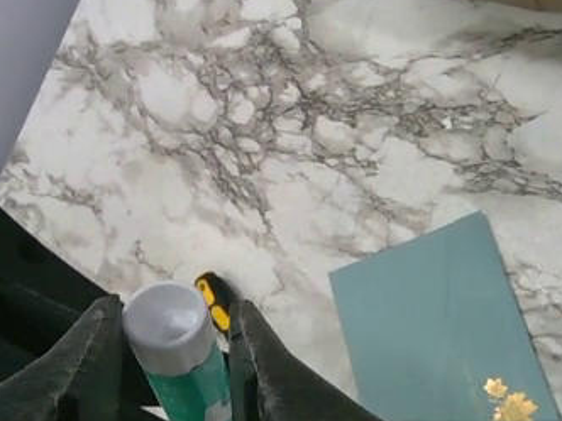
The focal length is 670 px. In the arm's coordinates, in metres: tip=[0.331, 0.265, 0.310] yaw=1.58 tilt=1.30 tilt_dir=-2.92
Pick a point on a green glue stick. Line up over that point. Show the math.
Green glue stick: pixel (166, 320)
Going straight down, the gripper lands at: (196, 318)
Gap right in the picture ≈ -0.006 m
Gap up in the picture ≈ 0.000 m
Picture right, in the arm's axes = (cos(yaw), sin(yaw)) = (cos(1.58), sin(1.58)) = (-0.009, 1.000)
Picture up, in the arm's axes = (-sin(yaw), cos(yaw)) = (-1.000, -0.009)
Move = gap right × picture right + gap up × picture up = -0.006 × (-0.009, 1.000) + 0.000 × (-1.000, -0.009) = (0.000, -0.006) m
Goal = tip + move = (0.331, 0.265) + (0.000, -0.006) = (0.331, 0.259) m
Distance to move = √(0.000² + (-0.006)²) = 0.006 m
Lined up before moving (within 0.02 m)? 0.006 < 0.02, so yes
